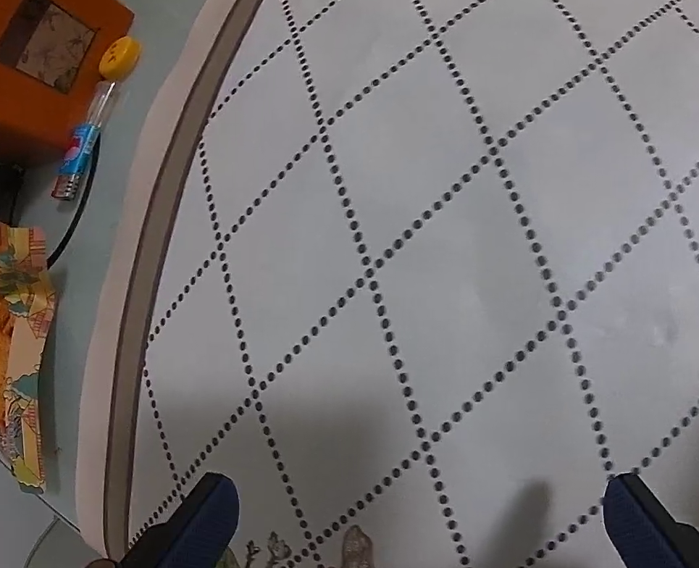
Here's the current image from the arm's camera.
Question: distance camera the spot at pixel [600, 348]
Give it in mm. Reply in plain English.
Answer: Approximately 189 mm.

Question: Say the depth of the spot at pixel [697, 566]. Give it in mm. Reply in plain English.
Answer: Estimated at 50 mm.

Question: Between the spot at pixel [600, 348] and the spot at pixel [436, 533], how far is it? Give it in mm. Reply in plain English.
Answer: That's roughly 127 mm.

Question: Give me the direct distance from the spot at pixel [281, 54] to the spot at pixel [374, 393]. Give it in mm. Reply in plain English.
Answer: It comes to 235 mm.

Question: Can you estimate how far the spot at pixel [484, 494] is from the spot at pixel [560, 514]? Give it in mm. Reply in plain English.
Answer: It comes to 41 mm.

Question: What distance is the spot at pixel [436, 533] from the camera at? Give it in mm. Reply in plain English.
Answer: Looks like 200 mm.

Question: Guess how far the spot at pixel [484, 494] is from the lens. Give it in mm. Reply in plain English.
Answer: Approximately 196 mm.

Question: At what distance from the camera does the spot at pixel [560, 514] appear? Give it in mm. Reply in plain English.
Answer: About 181 mm from the camera.

